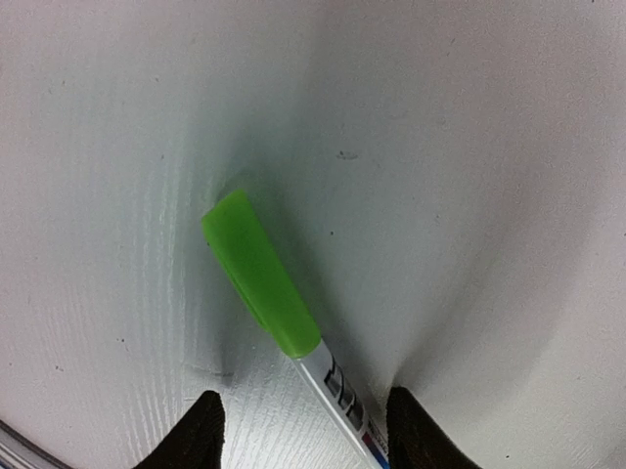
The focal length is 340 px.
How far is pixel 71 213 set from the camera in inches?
3.36

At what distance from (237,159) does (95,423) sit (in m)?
0.144

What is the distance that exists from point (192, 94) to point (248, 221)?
0.110ft

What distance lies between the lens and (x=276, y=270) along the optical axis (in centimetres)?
7.7

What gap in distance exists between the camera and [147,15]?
0.215 ft

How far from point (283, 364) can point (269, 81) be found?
77 mm

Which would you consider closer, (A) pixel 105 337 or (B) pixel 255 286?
(B) pixel 255 286

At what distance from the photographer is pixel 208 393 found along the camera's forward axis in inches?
3.43

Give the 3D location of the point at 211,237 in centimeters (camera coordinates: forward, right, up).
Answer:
(7.3, -2.1, -0.1)

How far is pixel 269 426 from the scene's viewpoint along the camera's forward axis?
0.346 feet

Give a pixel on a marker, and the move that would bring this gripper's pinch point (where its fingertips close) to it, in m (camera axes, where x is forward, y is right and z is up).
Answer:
(259, 275), offset (-0.019, -0.013, 0.042)

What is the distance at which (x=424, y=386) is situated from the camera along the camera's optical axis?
9.4cm

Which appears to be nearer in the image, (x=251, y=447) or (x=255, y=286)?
(x=255, y=286)

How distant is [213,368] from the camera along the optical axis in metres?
0.098

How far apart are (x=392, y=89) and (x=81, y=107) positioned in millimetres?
82

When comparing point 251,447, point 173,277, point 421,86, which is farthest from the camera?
point 251,447

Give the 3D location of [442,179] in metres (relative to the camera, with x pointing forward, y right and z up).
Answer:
(0.073, 0.032, 0.013)

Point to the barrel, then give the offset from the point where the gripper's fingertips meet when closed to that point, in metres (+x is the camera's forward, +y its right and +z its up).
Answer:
(304, 401), offset (0.006, -0.002, -0.002)

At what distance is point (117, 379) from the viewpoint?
107 mm
